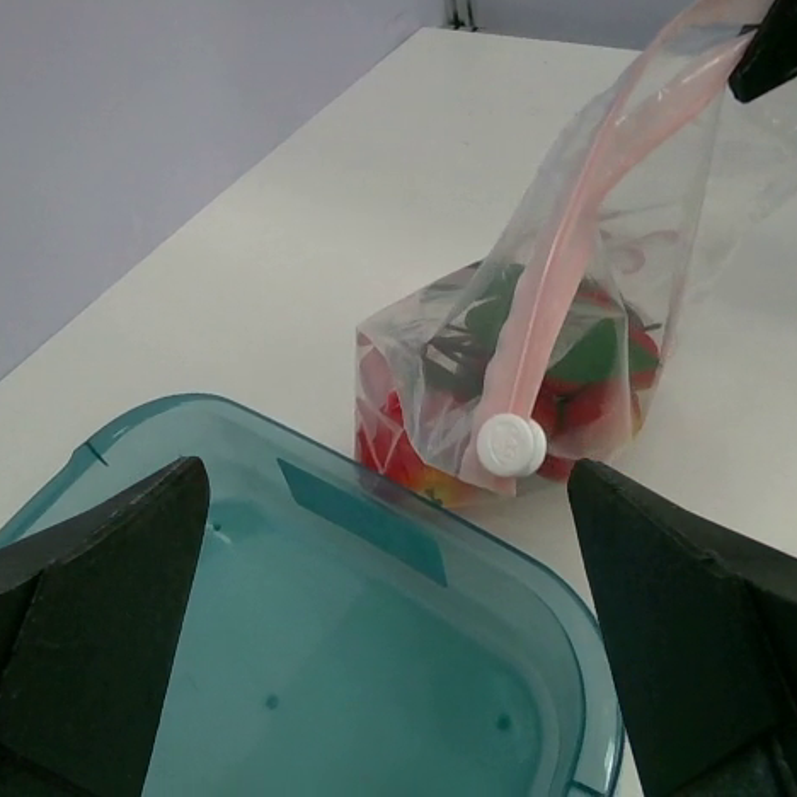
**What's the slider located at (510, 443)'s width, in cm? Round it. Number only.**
2

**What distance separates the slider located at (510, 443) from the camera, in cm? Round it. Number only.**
18

